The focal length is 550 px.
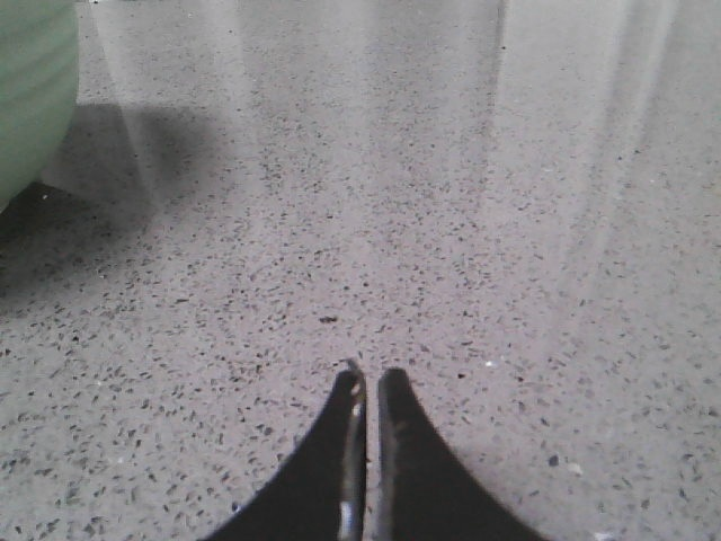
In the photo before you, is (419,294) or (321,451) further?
(419,294)

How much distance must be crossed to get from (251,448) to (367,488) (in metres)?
0.071

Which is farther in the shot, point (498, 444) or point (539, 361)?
point (539, 361)

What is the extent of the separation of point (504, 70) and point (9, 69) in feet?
0.997

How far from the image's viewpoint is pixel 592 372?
0.171 metres

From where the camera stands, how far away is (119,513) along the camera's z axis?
5.44 inches

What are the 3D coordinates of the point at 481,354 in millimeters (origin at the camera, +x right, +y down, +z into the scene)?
(37, 31, 177)

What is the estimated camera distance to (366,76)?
0.385 meters

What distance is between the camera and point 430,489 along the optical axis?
0.236 feet

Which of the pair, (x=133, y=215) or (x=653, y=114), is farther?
(x=653, y=114)

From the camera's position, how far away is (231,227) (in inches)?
9.40

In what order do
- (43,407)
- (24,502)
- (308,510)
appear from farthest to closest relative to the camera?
1. (43,407)
2. (24,502)
3. (308,510)

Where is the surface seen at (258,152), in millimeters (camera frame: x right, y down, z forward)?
(-57, -57, 295)

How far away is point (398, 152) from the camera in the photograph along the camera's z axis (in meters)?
0.292

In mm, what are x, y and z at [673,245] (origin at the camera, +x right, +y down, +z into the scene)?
(123, -5, 222)

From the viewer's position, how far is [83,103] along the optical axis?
35.5 centimetres

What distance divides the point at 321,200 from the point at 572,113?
0.168m

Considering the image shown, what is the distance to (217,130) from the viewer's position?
31.9 centimetres

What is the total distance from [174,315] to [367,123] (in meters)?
0.175

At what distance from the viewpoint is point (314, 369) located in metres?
0.174

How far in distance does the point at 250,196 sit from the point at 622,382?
17.3cm

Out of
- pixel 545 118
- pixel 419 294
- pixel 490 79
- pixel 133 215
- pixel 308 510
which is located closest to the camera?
pixel 308 510

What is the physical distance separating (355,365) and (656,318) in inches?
4.10
